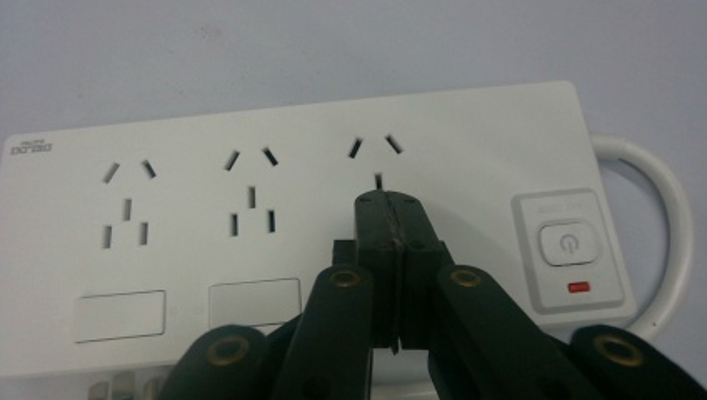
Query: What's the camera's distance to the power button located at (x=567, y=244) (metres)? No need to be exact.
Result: It's 0.12 m away.
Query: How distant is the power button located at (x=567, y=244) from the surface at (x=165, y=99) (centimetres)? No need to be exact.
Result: About 17 cm, straight-line.
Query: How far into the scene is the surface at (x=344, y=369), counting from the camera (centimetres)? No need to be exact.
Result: It's roughly 5 cm from the lens.
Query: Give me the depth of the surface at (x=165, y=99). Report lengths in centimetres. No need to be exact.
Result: 17 cm or so.
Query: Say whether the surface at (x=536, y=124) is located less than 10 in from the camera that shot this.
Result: yes
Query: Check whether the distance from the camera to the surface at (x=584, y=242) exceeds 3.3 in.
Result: yes
